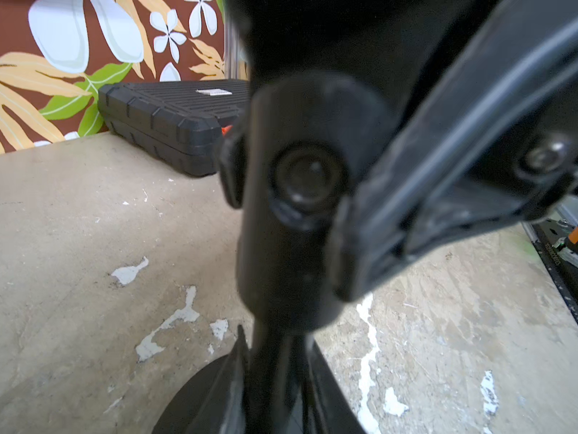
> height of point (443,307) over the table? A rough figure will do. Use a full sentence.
Measured up from the table, point (443,307) is at 0 mm.
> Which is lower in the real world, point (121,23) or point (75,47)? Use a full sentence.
Of point (121,23) and point (75,47), point (75,47) is lower.
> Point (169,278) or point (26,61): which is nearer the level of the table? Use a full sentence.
Of point (169,278) and point (26,61), point (169,278) is lower.
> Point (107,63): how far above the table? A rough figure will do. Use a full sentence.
Point (107,63) is 99 mm above the table.
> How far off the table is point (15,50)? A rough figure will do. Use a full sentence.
Point (15,50) is 116 mm above the table.
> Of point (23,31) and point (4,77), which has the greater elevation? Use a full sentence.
Of point (23,31) and point (4,77), point (23,31) is higher.
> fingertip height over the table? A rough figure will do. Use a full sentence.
To bring its tips level with the table, the hand must descend 81 mm.
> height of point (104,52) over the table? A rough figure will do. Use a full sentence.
Point (104,52) is 116 mm above the table.
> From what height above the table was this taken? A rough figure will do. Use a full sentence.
The camera is 176 mm above the table.
